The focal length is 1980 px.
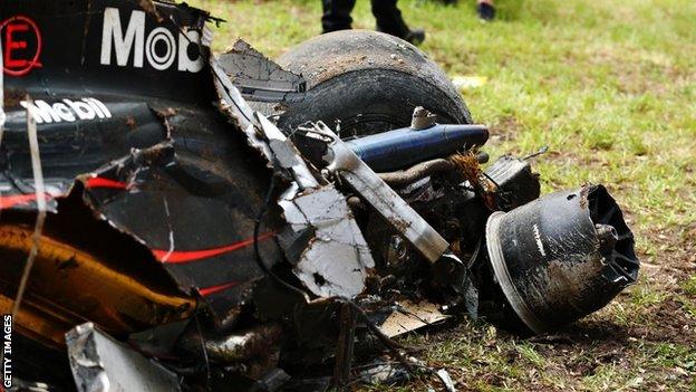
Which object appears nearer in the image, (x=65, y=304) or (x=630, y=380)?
(x=65, y=304)

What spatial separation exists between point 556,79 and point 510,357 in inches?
287

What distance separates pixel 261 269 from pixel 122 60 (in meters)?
0.63

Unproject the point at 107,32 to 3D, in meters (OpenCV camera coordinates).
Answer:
(-0.58, -0.40, 4.81)

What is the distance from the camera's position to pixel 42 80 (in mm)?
4594

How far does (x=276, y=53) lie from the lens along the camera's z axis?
13.1 meters

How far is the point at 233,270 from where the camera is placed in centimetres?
464

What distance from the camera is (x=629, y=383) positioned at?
5.84 m

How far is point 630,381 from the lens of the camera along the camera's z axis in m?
5.87

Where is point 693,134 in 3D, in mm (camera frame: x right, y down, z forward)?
(1938, -344, 11109)

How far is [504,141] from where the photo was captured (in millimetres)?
10586

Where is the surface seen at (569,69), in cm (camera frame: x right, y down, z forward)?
(153, -87, 1371)

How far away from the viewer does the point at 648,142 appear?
1068cm

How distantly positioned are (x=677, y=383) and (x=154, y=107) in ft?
6.45

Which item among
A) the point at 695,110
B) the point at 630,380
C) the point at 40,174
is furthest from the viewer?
the point at 695,110

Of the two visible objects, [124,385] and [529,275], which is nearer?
[124,385]

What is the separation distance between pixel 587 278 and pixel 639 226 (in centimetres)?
267

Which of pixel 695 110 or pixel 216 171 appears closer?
pixel 216 171

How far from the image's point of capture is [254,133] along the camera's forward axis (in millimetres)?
5035

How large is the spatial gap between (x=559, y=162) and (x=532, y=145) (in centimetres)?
39

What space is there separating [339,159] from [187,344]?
95cm

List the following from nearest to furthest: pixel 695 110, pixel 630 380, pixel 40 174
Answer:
1. pixel 40 174
2. pixel 630 380
3. pixel 695 110

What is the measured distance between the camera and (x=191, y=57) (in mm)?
5082
